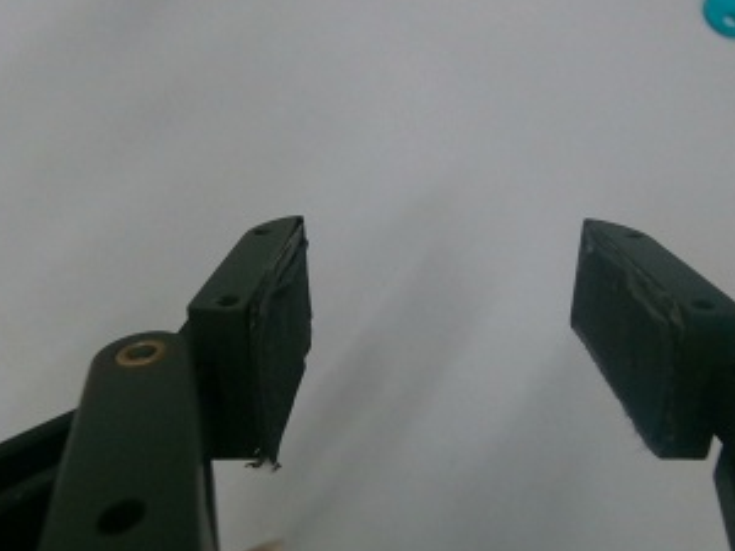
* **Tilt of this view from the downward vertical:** 14 deg
